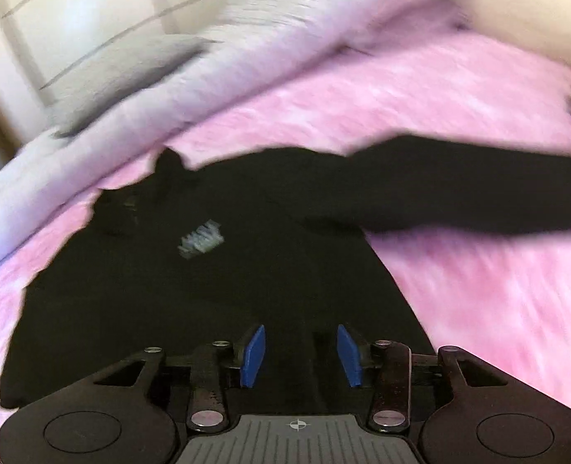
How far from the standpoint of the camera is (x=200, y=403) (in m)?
0.061

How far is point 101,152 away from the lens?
1.694ft

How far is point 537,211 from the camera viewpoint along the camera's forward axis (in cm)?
22.9

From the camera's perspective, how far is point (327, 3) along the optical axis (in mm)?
501

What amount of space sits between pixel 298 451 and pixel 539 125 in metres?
0.557

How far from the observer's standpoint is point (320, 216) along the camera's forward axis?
0.286 meters

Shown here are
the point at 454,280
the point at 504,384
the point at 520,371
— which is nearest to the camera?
the point at 504,384

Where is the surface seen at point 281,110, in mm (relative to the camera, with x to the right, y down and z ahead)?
(-8, -215, 513)

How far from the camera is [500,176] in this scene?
26.2cm

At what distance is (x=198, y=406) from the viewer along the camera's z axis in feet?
0.196

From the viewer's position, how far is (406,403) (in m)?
0.058

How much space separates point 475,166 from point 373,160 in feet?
0.372

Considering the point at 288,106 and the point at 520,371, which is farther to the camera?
the point at 288,106

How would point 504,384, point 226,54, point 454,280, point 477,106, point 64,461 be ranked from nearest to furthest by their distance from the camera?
1. point 64,461
2. point 504,384
3. point 454,280
4. point 477,106
5. point 226,54

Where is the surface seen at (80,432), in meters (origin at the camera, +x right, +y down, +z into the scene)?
(-0.043, 0.040, 0.042)

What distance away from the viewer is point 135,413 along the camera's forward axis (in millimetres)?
53

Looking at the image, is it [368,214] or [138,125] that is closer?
[368,214]

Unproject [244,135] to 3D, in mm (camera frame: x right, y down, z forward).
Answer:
(-68, -159, 488)

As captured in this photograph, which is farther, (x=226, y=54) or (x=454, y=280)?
(x=226, y=54)

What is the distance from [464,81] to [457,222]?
0.402 meters

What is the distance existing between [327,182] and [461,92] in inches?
14.04

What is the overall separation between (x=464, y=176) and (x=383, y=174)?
8.7cm

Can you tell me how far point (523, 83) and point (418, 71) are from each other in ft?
0.741
